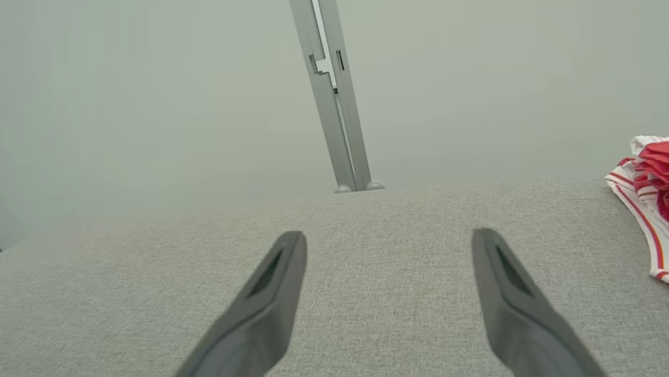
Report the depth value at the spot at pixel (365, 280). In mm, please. 335mm
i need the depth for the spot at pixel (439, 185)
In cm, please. 48.3cm
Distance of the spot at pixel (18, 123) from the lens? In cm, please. 101.0cm
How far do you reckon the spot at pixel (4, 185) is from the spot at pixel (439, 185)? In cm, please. 114.7cm
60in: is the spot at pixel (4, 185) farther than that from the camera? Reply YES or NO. NO
